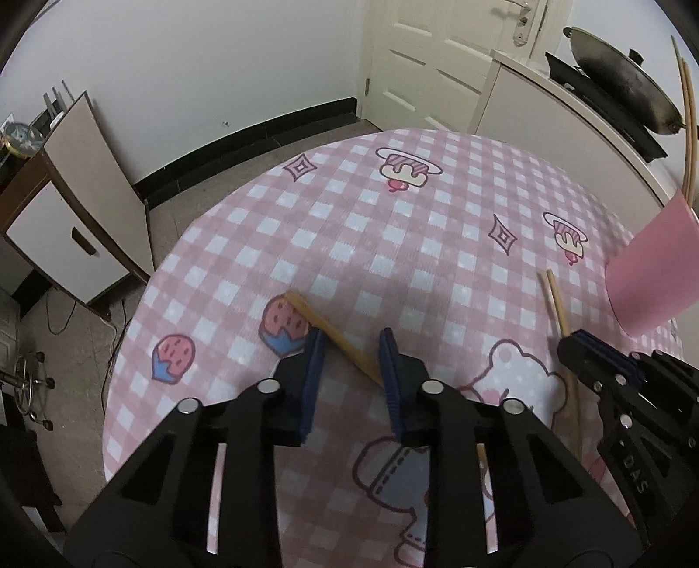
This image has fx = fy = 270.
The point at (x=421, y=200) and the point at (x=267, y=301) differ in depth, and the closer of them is the point at (x=267, y=301).
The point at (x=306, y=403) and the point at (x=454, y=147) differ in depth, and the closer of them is the point at (x=306, y=403).
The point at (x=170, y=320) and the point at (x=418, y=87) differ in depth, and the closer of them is the point at (x=170, y=320).
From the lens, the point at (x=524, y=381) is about 0.118 m away.
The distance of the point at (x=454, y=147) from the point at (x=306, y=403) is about 0.234 m.
